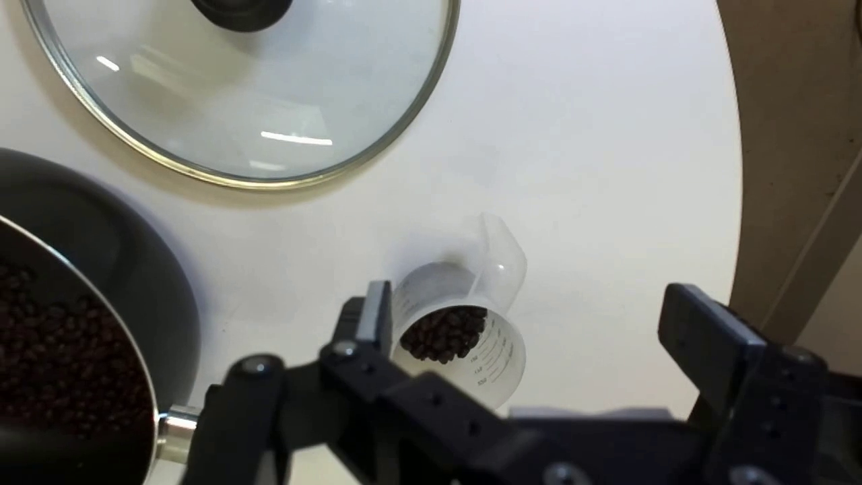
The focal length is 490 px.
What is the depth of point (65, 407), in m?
0.360
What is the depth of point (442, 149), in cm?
33.8
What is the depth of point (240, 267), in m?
0.352
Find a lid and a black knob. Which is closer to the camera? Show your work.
Lid: pixel (258, 91), depth: about 31.2 cm
Black knob: pixel (244, 21), depth: about 26.7 cm
Depths: 26.7 < 31.2
Closer to the camera: black knob
